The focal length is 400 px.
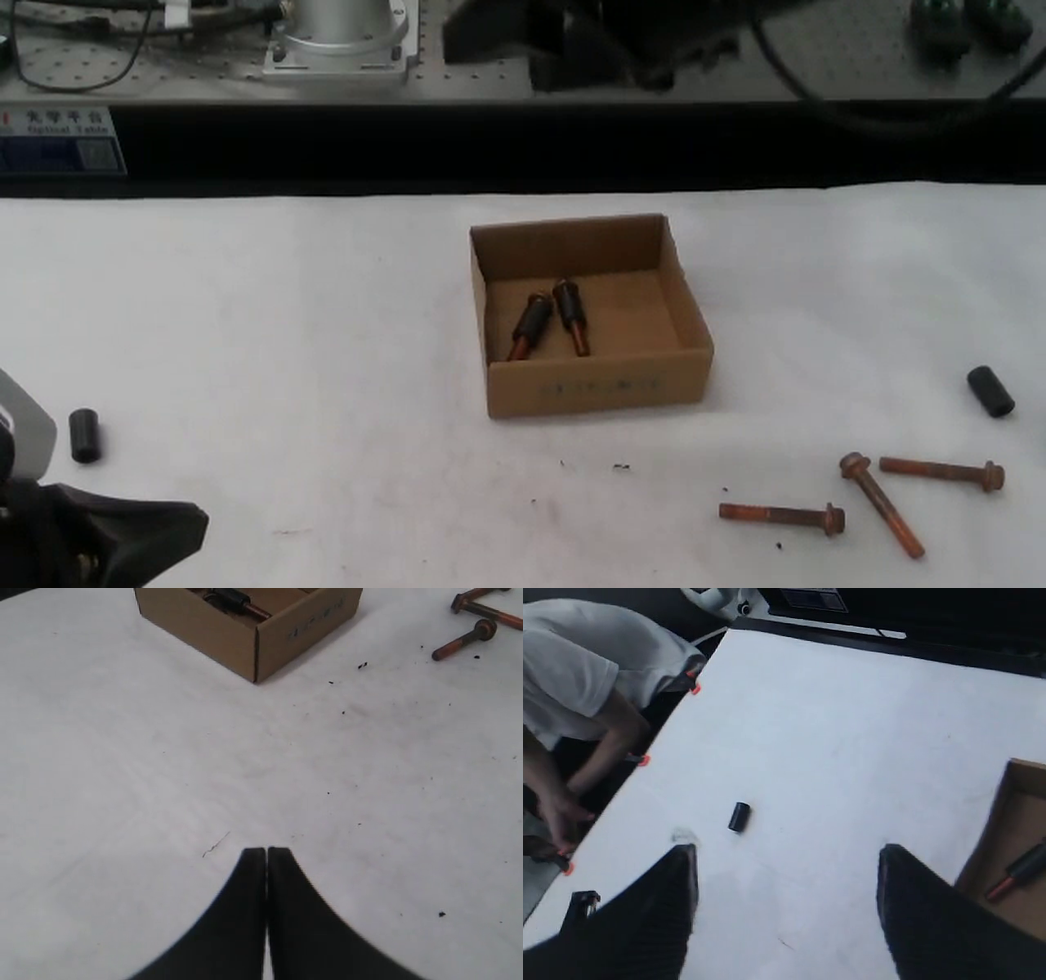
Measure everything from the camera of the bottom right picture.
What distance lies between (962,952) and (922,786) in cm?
34.9

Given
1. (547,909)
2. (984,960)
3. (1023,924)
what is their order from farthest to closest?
(547,909)
(1023,924)
(984,960)

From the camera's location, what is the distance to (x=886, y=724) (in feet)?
1.51

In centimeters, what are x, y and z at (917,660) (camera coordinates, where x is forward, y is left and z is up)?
(47.6, -15.5, 12.5)

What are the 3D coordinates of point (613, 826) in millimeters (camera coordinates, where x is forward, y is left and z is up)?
(631, 276, -98)

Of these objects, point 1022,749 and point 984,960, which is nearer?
point 984,960

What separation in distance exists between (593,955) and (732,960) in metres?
0.40

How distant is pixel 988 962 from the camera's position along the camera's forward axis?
0.07 m

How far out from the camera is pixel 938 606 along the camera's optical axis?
1.398 ft

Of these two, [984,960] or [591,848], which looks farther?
[591,848]

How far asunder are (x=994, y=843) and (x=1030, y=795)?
5.2 cm

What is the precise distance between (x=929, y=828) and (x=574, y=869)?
1.791 feet

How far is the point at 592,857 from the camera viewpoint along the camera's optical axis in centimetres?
62.2

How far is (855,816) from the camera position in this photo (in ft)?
1.41

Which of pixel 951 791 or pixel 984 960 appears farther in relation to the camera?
pixel 951 791

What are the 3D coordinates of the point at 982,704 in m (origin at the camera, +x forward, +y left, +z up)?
(0.410, -0.200, 0.062)

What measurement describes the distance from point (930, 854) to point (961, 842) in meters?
0.03

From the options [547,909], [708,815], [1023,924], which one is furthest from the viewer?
[547,909]

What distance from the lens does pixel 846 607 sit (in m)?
0.53

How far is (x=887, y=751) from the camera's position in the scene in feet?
1.45

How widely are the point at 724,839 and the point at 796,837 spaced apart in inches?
4.15

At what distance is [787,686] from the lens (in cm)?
57.5

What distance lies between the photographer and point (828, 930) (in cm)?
38.8
